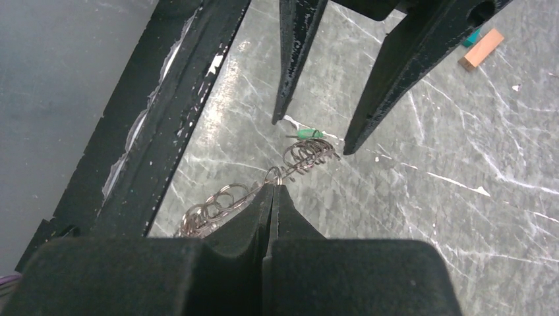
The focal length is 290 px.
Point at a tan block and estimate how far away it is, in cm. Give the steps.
Position in the image: (483, 49)
Endpoints: (464, 67), (499, 32)
Apparent span = √((499 − 464)² + (67 − 32)²) = 49 px
Actual span ≈ 7.9 cm
Depth = focal length × actual span / apparent span = 290 × 7.9 / 49 = 46.8 cm
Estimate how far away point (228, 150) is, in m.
0.393
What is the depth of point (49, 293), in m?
0.030
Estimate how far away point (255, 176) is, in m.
0.390
